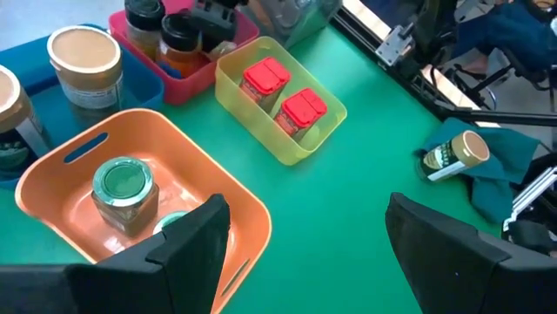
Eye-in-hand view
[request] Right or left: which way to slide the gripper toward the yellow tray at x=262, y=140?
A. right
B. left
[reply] B.
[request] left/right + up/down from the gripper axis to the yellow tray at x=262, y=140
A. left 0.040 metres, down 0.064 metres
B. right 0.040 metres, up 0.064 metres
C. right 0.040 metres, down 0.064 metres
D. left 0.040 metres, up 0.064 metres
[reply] A.
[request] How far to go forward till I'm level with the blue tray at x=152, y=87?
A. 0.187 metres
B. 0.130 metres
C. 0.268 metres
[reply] C.
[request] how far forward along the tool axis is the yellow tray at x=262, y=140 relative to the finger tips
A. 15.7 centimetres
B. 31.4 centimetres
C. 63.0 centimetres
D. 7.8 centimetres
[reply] B.
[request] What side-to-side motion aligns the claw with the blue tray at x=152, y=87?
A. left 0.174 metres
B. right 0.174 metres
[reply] A.
